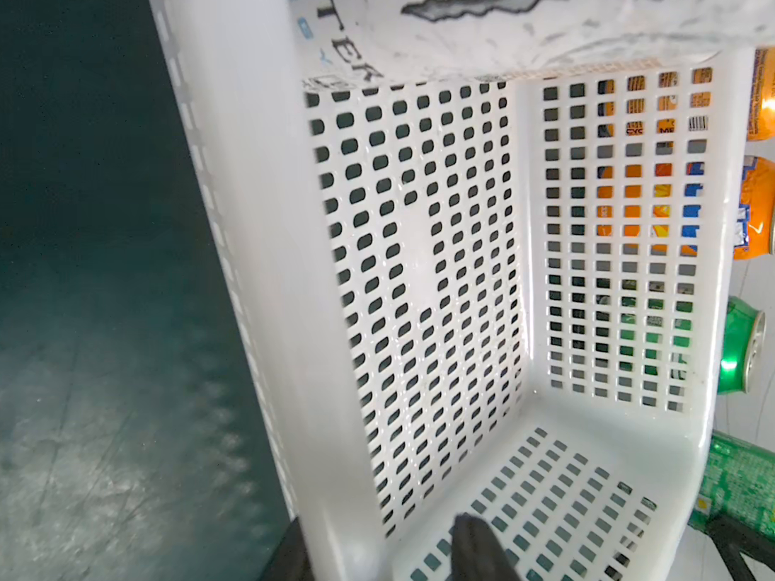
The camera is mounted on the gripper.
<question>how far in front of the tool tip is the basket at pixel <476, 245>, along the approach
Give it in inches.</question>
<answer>6.8 inches</answer>
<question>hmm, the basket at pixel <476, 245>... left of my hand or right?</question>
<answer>right</answer>
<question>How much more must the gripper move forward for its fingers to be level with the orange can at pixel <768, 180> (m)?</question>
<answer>0.221 meters</answer>
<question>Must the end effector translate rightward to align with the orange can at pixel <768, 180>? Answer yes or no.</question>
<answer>yes</answer>
